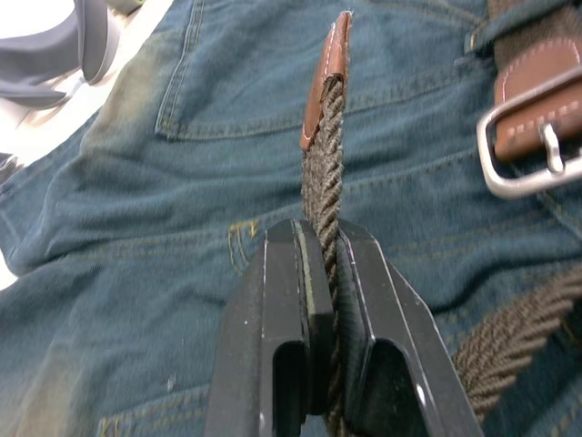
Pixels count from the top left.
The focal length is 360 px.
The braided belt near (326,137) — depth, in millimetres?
About 85 mm from the camera.

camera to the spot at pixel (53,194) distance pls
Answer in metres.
It's 0.240 m away.

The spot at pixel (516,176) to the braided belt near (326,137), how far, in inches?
approx 3.2 in

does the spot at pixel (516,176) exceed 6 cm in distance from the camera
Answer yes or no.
Yes.

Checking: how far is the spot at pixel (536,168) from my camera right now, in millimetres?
Roughly 121 mm from the viewpoint.

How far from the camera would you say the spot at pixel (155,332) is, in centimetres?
It's about 17.4 cm away.

